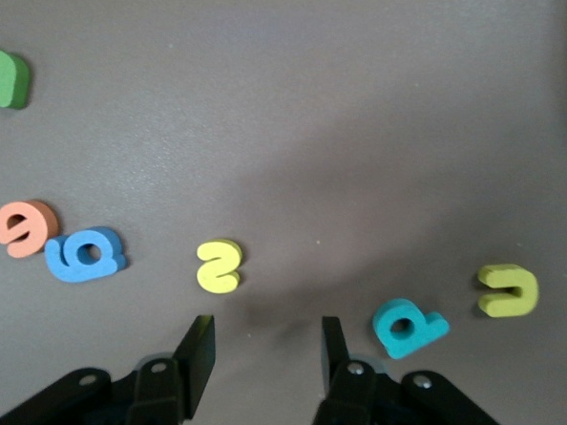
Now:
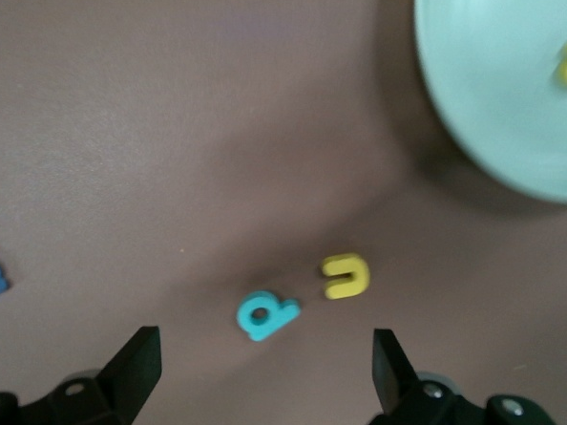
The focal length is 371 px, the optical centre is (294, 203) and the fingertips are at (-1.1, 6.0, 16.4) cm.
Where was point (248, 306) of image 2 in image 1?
[388, 316]
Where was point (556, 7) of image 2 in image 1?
out of view
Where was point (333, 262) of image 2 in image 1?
[493, 272]
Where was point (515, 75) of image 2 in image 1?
out of view
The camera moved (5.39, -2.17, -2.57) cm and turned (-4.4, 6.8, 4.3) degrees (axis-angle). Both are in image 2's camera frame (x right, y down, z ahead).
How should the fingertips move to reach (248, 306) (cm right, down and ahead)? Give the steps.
Same point in image 1: (388, 316)
Lens distortion: small
Corrected for the turn = (388, 316) rotated by (4.4, -6.8, -4.3) degrees = (348, 278)
Shift in x = 348 - 248 = 100 px
Pixels from centre = 348 - 294 = 54 px
Depth = (focal length * move right - pixels from centre * move ahead) / shift = (371 * 5.39 - 54 * (-2.57)) / 100 = (1999.69 - (-138.78)) / 100 = 2138.47 / 100 = 21.4 cm
Right of the camera = (x - centre x) * depth / focal length = (248 - 294) * 21.4 / 371 = -2.7 cm
Down from the camera = (y - centre y) * depth / focal length = (306 - 203) * 21.4 / 371 = 5.9 cm
From the fingertips = (right, down, depth) - fingertips = (-2.7, 5.9, 21.4) - (-1.1, 6.0, 16.4) = (-1.6, -0.1, 5.0) cm
Between the fingers? no
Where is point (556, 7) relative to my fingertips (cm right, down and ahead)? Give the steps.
Same point in image 1: out of view, so can't triangulate
Estimated depth ≈ 19.6 cm
Right of the camera ≈ 14.0 cm
Down from the camera ≈ -10.5 cm
From the fingertips = (right, down, depth) - fingertips = (14.0, -10.5, 19.6) - (-1.1, 6.0, 16.4) = (15.1, -16.5, 3.2) cm
Between the fingers? no
